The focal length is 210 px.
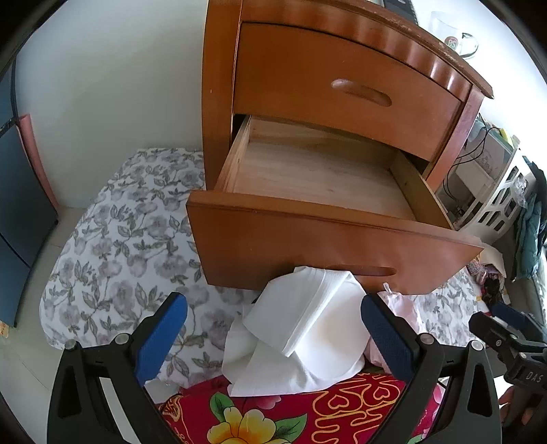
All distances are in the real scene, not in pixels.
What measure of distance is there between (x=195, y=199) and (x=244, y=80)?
0.208 m

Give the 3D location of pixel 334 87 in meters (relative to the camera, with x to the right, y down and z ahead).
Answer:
(0.089, -0.211, 0.236)

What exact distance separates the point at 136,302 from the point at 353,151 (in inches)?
21.99

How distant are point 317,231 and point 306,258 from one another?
4.2cm

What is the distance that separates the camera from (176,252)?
421 mm

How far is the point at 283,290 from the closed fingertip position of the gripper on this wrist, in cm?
8.4

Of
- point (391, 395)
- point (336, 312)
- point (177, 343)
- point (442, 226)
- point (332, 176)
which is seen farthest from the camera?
point (332, 176)

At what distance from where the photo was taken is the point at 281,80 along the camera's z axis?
9.25 inches

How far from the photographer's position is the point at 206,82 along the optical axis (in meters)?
0.228

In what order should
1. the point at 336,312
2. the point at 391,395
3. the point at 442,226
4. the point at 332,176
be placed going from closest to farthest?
the point at 391,395 < the point at 336,312 < the point at 442,226 < the point at 332,176

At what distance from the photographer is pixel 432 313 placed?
39.8 cm

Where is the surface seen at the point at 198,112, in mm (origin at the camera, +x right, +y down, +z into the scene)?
(-256, -420, 597)

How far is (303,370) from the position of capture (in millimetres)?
167

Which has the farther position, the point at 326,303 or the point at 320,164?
the point at 320,164

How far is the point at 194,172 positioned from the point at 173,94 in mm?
304

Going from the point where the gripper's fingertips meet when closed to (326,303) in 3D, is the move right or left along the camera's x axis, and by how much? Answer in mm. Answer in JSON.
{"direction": "right", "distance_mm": 53}

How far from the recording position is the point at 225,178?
225 mm

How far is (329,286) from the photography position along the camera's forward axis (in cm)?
20.1

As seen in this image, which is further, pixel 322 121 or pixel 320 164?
pixel 320 164

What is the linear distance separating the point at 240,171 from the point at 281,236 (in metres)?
0.202

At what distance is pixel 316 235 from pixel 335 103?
0.714ft

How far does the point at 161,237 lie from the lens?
438 mm

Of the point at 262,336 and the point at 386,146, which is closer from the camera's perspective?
the point at 262,336

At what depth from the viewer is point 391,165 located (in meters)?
0.433

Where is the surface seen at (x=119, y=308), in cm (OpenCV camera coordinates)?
(-30.7, 14.7, 31.8)

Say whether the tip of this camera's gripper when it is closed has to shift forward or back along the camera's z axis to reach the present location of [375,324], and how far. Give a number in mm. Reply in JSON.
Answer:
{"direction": "back", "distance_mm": 41}

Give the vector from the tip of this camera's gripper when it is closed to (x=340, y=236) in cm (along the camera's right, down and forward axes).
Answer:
(6.0, -3.3, 4.9)
